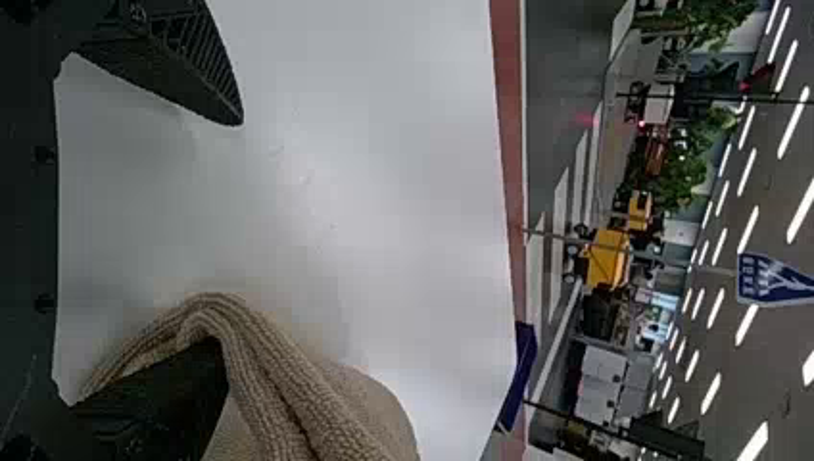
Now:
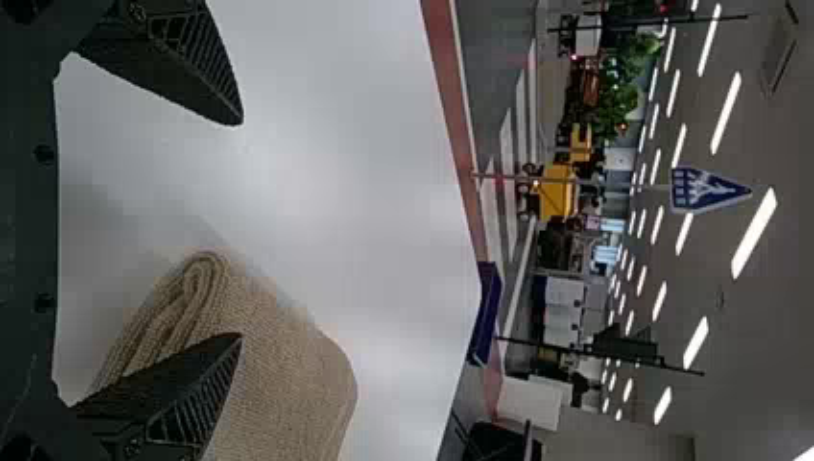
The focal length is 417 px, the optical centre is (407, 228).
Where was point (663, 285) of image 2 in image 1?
[716, 376]
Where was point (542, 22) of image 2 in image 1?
[611, 86]
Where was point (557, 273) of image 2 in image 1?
[598, 343]
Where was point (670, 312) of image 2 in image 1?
[723, 411]
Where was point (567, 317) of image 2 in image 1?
[604, 393]
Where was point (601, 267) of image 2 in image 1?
[647, 344]
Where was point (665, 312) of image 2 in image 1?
[716, 407]
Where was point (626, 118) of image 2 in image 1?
[692, 191]
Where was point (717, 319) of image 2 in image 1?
[778, 430]
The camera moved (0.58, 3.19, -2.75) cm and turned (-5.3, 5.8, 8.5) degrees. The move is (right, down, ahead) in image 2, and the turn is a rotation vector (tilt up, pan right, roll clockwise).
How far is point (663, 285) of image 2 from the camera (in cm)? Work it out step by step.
Match in image 1: (716, 376)
Lens distortion: small
Without the rotation = (716, 376) rotated by (5.3, -5.8, -8.5) degrees = (663, 286)
Disparity in y = 286 - 285 = 1 px, too small to triangulate
Depth ≈ 687.3 cm
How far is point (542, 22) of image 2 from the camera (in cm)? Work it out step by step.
Match in image 1: (611, 86)
Lens distortion: small
Without the rotation = (611, 86) rotated by (5.3, -5.8, -8.5) degrees = (542, 23)
Disparity in y = 23 - 22 = 1 px, too small to triangulate
Depth ≈ 578.9 cm
